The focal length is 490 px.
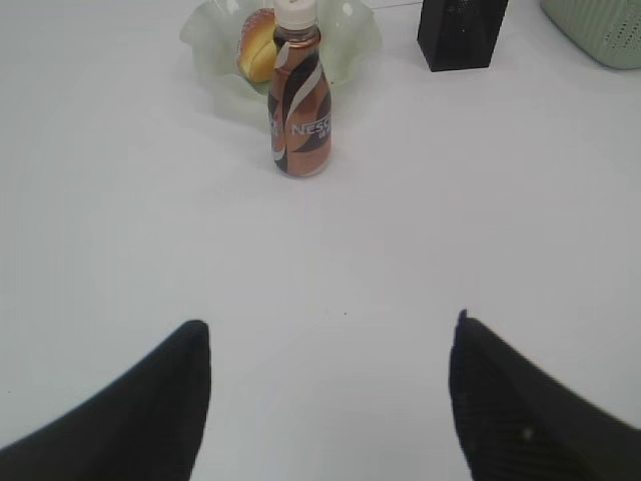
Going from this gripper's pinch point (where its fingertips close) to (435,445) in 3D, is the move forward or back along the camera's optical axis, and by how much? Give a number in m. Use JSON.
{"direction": "forward", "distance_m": 0.211}

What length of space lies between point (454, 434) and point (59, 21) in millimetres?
680

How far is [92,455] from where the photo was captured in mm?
67

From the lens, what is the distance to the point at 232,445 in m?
0.33

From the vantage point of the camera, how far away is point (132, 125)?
532 mm

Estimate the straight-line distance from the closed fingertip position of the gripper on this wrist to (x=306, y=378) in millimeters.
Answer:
253

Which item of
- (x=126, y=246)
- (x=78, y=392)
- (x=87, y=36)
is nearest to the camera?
(x=78, y=392)

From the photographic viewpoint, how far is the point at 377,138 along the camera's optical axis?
0.52 meters

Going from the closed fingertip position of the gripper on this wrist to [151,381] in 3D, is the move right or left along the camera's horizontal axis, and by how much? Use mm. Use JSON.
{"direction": "left", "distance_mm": 32}

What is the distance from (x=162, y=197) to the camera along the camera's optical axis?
46.8 centimetres

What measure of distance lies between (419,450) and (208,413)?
145 millimetres

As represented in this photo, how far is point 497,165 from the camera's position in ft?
1.61

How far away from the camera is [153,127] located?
1.738ft

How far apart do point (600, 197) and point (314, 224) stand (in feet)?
0.88

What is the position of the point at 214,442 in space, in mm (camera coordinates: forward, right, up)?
(334, -71, -147)

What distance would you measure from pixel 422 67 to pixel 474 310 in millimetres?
325

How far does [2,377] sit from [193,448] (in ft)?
1.09

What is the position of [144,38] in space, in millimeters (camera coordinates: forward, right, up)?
(634, -224, 236)

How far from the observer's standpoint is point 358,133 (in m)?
0.52

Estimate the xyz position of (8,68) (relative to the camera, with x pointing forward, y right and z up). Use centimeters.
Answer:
(59.6, -37.4, 18.6)

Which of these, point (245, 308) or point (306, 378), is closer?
point (306, 378)

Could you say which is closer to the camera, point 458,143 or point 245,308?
point 245,308

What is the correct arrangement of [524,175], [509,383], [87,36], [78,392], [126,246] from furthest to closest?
1. [87,36]
2. [524,175]
3. [126,246]
4. [78,392]
5. [509,383]

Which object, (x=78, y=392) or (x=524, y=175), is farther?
(x=524, y=175)

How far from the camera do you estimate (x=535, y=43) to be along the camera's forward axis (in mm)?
623

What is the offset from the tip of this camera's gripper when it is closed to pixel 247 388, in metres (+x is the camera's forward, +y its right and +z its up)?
(0.235, -0.054, -0.087)

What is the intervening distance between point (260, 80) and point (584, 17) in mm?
392
